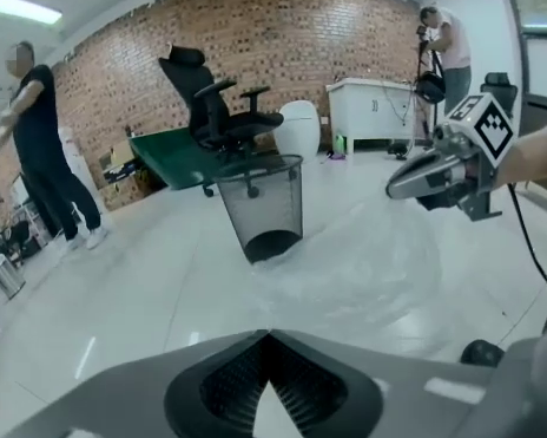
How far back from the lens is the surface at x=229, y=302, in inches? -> about 15.9in
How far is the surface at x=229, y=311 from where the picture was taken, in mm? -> about 380mm
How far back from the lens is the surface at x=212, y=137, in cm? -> about 96.8cm
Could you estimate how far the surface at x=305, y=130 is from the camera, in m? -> about 1.588m
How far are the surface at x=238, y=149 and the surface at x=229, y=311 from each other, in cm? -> about 113.0cm
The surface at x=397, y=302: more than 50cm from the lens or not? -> no
